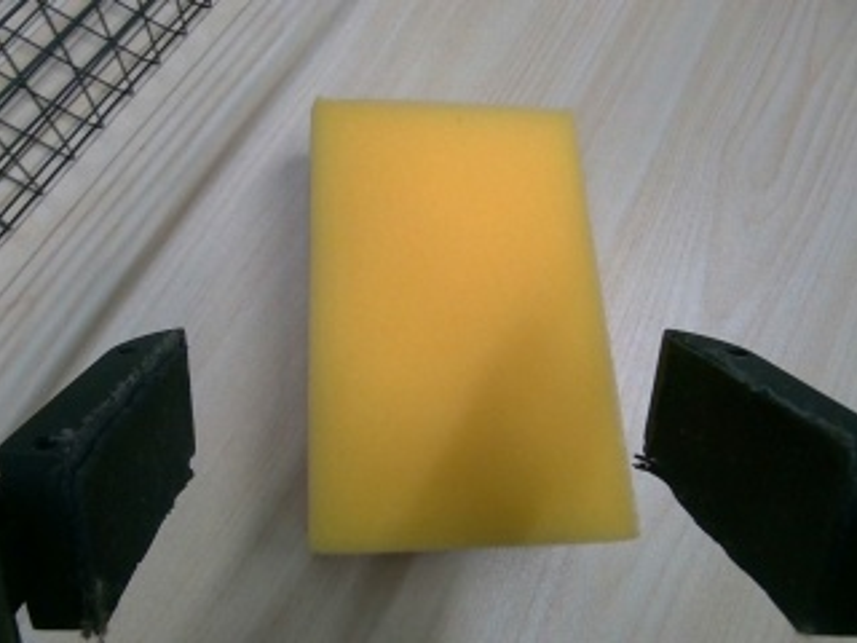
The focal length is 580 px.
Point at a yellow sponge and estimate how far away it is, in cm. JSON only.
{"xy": [470, 448], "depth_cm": 12.4}
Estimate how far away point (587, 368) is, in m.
0.13
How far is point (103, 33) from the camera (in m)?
0.18
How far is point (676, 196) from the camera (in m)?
0.18
